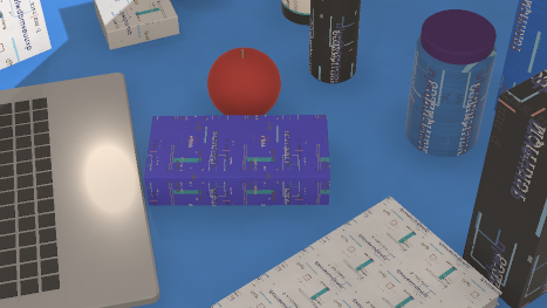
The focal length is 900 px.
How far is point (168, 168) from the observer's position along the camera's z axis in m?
0.863

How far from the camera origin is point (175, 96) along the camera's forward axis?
0.998 meters

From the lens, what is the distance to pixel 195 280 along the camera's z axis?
820 millimetres

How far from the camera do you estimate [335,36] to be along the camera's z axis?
95.7 cm

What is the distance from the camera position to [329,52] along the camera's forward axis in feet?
3.191

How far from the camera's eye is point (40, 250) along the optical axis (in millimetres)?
831

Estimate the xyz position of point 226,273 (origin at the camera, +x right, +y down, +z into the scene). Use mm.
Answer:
(-43, 110, 825)

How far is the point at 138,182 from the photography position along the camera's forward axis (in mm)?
891

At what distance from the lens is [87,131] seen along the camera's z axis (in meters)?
0.943

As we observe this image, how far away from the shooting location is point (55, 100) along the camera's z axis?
978mm
